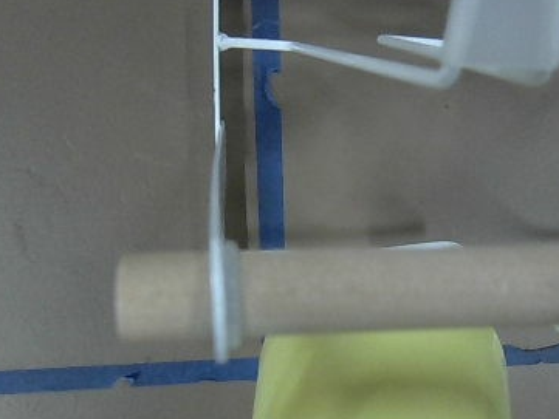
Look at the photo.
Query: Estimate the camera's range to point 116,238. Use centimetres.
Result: About 28.1 cm from the camera.
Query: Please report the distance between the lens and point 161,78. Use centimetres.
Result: Depth: 26.9 cm.
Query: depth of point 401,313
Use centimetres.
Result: Around 10.8 cm.
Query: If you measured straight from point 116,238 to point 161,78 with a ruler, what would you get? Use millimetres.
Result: Roughly 63 mm.
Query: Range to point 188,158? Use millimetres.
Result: It's about 275 mm away.
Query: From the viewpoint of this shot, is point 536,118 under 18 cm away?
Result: Nope
